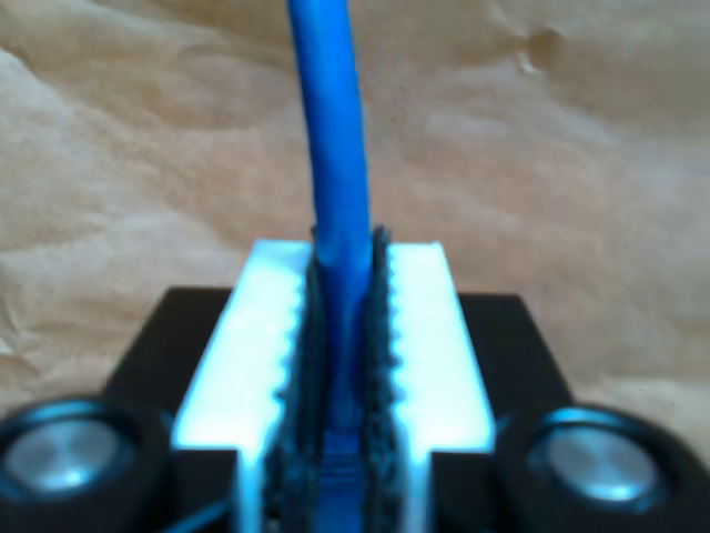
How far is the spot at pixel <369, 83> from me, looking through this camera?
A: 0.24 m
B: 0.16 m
A
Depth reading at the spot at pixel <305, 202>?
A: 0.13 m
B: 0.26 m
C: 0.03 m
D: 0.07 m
B
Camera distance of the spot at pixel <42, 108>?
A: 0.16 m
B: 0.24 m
B
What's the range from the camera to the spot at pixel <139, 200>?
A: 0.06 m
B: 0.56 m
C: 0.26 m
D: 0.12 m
C
